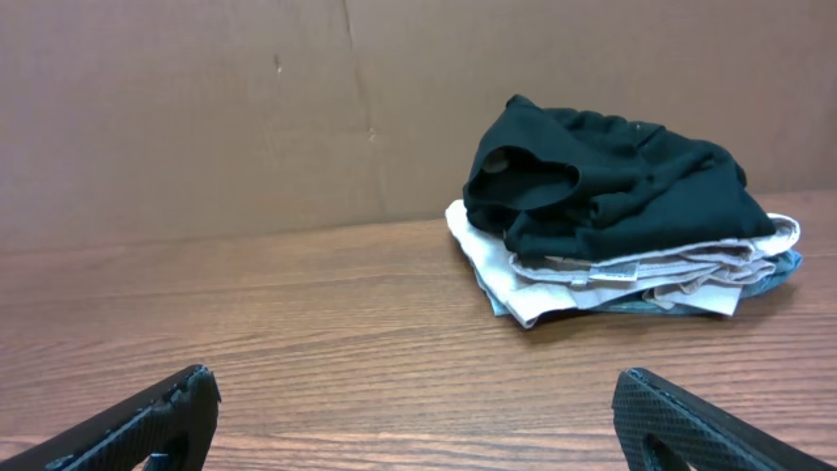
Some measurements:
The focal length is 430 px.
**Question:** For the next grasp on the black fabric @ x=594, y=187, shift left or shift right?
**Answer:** right

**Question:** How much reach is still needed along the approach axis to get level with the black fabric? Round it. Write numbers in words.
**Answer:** twenty-five centimetres

